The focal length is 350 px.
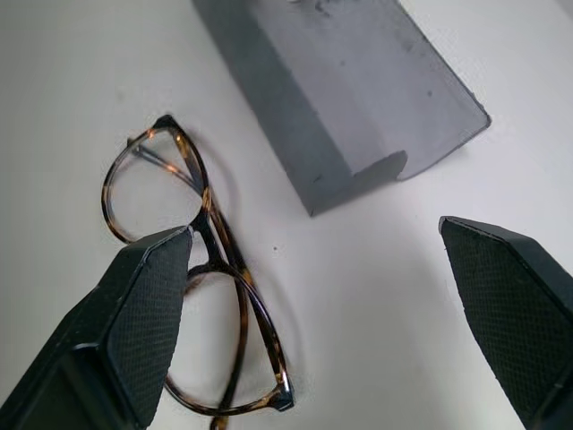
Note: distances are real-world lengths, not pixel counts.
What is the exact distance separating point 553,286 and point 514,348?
0.053ft

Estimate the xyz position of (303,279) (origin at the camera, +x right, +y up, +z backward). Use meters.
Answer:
(0.009, -0.028, -0.154)

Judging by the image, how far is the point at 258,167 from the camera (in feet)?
0.571

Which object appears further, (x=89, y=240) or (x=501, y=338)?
(x=89, y=240)

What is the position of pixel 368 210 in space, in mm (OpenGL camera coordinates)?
(42, 2, -174)

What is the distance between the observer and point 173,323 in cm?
8.4

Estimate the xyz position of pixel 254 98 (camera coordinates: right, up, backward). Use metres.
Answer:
(-0.015, 0.062, -0.190)

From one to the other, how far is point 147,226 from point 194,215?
20 millimetres

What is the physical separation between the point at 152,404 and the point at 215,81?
16.2cm

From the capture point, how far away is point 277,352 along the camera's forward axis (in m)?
0.138

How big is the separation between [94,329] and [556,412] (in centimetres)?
8.3

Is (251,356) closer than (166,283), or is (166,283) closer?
(166,283)

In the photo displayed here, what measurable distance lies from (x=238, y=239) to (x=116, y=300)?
0.094m

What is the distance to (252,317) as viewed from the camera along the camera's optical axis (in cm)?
14.2

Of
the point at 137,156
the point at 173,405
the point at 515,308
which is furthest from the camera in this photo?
the point at 137,156

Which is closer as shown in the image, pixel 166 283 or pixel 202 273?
pixel 166 283

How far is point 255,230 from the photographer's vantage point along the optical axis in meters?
0.160

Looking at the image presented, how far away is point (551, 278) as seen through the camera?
65 mm

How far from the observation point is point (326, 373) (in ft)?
0.454

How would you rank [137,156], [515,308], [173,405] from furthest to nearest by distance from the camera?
[137,156] → [173,405] → [515,308]

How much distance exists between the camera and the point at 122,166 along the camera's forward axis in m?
0.156

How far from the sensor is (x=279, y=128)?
183 mm
